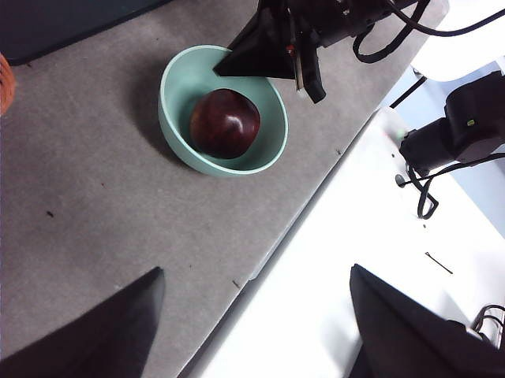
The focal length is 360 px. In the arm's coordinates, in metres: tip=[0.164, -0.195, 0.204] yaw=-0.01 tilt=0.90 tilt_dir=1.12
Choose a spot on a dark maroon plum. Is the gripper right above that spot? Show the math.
Dark maroon plum: at (225, 117)
Where the gripper would land: (145, 319)
Error right in the image: about 0.032 m
Error up in the image: about 0.155 m
Image right, in the arm's axes = (cos(yaw), sin(yaw)) = (cos(-0.01), sin(-0.01)) = (1.000, -0.010)
Image up, in the arm's axes = (-sin(yaw), cos(yaw)) = (0.010, 1.000)
Move = error right * image right + error up * image up = 0.032 * (1.000, -0.010) + 0.155 * (0.010, 1.000) = (0.034, 0.155) m
Target = tip + move = (0.164, -0.195) + (0.034, 0.155) = (0.198, -0.040) m
Distance to move = sqrt(0.034^2 + 0.155^2) = 0.159 m
Lined up (within 0.02 m)? 0.159 >= 0.02, so no
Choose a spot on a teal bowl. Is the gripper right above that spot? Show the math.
Teal bowl: at (188, 79)
Where the gripper would land: (145, 319)
Error right in the image: about 0.005 m
Error up in the image: about 0.206 m
Image right, in the arm's axes = (cos(yaw), sin(yaw)) = (cos(-0.01), sin(-0.01)) = (1.000, -0.010)
Image up, in the arm's axes = (-sin(yaw), cos(yaw)) = (0.010, 1.000)
Move = error right * image right + error up * image up = 0.005 * (1.000, -0.010) + 0.206 * (0.010, 1.000) = (0.007, 0.206) m
Target = tip + move = (0.164, -0.195) + (0.007, 0.206) = (0.171, 0.011) m
Distance to move = sqrt(0.007^2 + 0.206^2) = 0.206 m
Lined up (within 0.02 m)? 0.206 >= 0.02, so no
